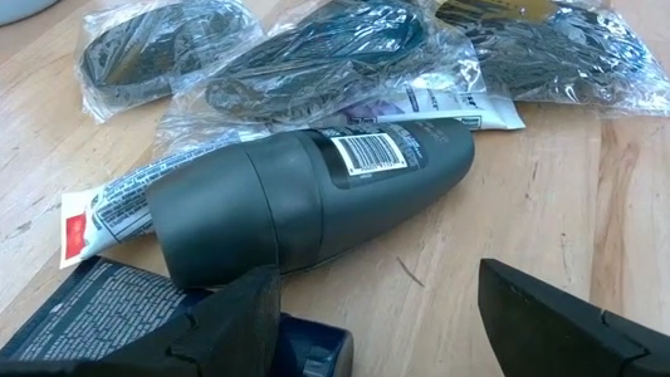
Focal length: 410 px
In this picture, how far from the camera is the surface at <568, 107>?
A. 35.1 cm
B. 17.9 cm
B

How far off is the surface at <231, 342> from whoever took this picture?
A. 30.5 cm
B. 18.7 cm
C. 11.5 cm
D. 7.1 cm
D

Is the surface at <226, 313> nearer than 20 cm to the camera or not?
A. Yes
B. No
A

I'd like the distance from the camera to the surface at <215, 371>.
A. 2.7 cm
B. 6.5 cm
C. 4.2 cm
B

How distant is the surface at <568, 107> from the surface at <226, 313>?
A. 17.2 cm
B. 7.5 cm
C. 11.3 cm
A

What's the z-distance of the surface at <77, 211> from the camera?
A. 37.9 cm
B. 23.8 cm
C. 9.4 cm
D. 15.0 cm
D

